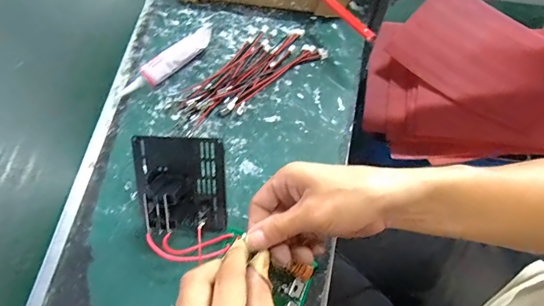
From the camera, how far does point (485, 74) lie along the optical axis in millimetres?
896

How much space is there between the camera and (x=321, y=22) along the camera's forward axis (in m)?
0.430

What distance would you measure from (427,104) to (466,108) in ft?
0.299

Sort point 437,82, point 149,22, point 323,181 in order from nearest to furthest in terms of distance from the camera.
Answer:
point 323,181
point 149,22
point 437,82

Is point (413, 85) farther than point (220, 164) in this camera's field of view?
Yes

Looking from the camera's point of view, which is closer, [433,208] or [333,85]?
[433,208]

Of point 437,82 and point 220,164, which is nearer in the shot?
point 220,164

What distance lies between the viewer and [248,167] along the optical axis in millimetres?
371

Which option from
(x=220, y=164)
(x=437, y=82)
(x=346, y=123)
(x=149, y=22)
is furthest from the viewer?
(x=437, y=82)

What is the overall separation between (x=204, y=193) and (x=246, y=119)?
0.335 ft

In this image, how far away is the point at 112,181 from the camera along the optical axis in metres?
0.373

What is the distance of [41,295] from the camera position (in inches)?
13.42

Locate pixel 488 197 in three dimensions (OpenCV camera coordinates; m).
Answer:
(0.173, 0.036, 0.272)

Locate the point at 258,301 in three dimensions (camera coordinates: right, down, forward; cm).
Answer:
(-0.9, 10.2, 23.4)

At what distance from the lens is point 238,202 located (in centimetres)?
36.0

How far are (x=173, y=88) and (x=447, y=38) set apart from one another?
0.806m

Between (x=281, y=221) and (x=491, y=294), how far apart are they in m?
0.336

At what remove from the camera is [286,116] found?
38.9cm

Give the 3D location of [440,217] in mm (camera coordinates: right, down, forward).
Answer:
(138, 53, 279)

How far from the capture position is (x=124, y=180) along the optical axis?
0.373 meters

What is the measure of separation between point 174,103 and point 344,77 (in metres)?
0.199

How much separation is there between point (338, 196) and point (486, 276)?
0.315 meters

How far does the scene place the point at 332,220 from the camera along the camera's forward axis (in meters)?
0.253
